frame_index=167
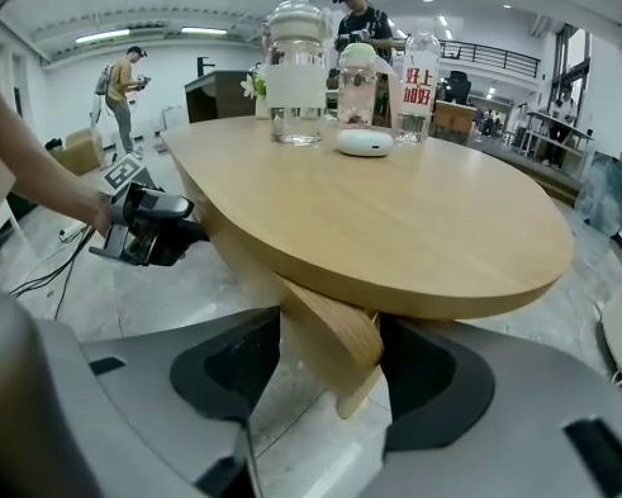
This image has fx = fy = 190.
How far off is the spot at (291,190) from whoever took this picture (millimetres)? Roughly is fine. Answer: 112
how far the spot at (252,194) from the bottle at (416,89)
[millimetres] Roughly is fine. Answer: 321
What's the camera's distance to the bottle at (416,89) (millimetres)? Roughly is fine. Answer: 217
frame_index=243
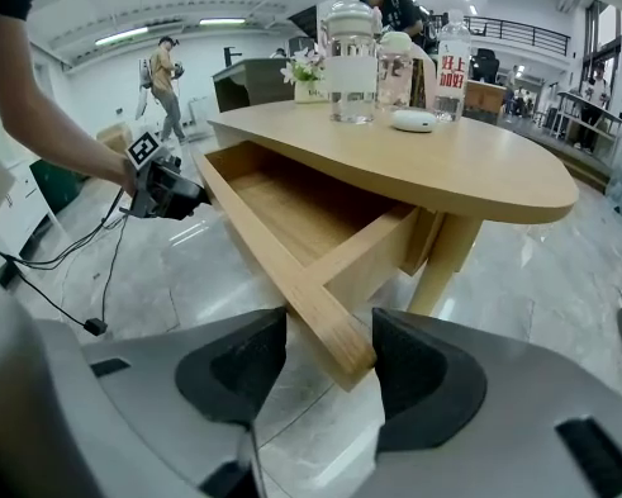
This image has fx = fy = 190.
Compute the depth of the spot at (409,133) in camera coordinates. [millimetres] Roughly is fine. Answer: 186
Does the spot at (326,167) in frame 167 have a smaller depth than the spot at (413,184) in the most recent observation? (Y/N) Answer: N
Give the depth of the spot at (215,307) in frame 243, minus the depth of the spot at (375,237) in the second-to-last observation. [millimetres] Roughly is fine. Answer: 490
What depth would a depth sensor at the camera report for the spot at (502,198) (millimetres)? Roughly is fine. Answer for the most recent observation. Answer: 83
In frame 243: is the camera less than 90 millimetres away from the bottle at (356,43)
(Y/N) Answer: N
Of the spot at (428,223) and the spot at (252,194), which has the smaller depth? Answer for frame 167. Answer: spot at (428,223)
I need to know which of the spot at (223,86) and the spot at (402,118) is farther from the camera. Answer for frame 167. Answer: spot at (223,86)
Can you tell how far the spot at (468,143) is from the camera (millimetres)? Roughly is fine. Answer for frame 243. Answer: 158
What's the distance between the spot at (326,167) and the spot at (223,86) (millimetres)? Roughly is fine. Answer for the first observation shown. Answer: 1446
